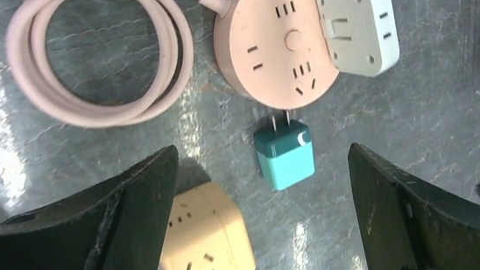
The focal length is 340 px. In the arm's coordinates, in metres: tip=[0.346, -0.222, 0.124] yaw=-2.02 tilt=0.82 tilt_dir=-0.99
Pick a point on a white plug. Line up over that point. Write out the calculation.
White plug: at (357, 23)
Where the gripper would land: (187, 109)
Offset right in the image: about 0.090 m
Offset up in the image: about 0.059 m
Image right, in the arm's axes = (cos(yaw), sin(yaw)) = (cos(-2.02), sin(-2.02)) = (-0.434, -0.901)
Image up, in the arm's axes = (-sin(yaw), cos(yaw)) = (0.901, -0.434)
Move = offset right * image right + offset up * image up = 0.090 * (-0.434, -0.901) + 0.059 * (0.901, -0.434) = (0.014, -0.107) m
Goal = tip + move = (0.346, -0.222) + (0.014, -0.107) = (0.360, -0.329) m
Length of the move = sqrt(0.014^2 + (-0.107)^2) = 0.108 m
Lined up to begin with (within 0.02 m)? 0.108 >= 0.02, so no
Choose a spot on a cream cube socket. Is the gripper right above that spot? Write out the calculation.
Cream cube socket: at (205, 256)
Where the gripper would land: (187, 109)
Offset right in the image: about -0.008 m, after correcting for the viewing angle (in raw pixels, the point is right of the landing spot)
Offset up in the image: about -0.084 m
Image right, in the arm's axes = (cos(yaw), sin(yaw)) = (cos(-2.02), sin(-2.02)) = (-0.434, -0.901)
Image up, in the arm's axes = (-sin(yaw), cos(yaw)) = (0.901, -0.434)
Move = offset right * image right + offset up * image up = -0.008 * (-0.434, -0.901) + (-0.084) * (0.901, -0.434) = (-0.072, 0.044) m
Goal = tip + move = (0.346, -0.222) + (-0.072, 0.044) = (0.274, -0.178) m
Length of the move = sqrt((-0.072)^2 + 0.044^2) = 0.084 m
Lined up (within 0.02 m)? 0.084 >= 0.02, so no
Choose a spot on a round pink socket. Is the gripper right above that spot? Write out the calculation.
Round pink socket: at (278, 45)
Where the gripper would land: (187, 109)
Offset right in the image: about 0.058 m
Offset up in the image: about 0.046 m
Image right, in the arm's axes = (cos(yaw), sin(yaw)) = (cos(-2.02), sin(-2.02)) = (-0.434, -0.901)
Image up, in the arm's axes = (-sin(yaw), cos(yaw)) = (0.901, -0.434)
Move = offset right * image right + offset up * image up = 0.058 * (-0.434, -0.901) + 0.046 * (0.901, -0.434) = (0.016, -0.072) m
Goal = tip + move = (0.346, -0.222) + (0.016, -0.072) = (0.362, -0.294) m
Length of the move = sqrt(0.016^2 + (-0.072)^2) = 0.074 m
Lined up (within 0.02 m)? 0.074 >= 0.02, so no
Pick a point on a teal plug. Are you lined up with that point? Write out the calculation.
Teal plug: at (284, 154)
Where the gripper would land: (187, 109)
Offset right in the image: about 0.067 m
Offset up in the image: about -0.038 m
Image right, in the arm's axes = (cos(yaw), sin(yaw)) = (cos(-2.02), sin(-2.02)) = (-0.434, -0.901)
Image up, in the arm's axes = (-sin(yaw), cos(yaw)) = (0.901, -0.434)
Move = offset right * image right + offset up * image up = 0.067 * (-0.434, -0.901) + (-0.038) * (0.901, -0.434) = (-0.063, -0.044) m
Goal = tip + move = (0.346, -0.222) + (-0.063, -0.044) = (0.283, -0.266) m
Length of the move = sqrt((-0.063)^2 + (-0.044)^2) = 0.077 m
Lined up (within 0.02 m)? 0.077 >= 0.02, so no
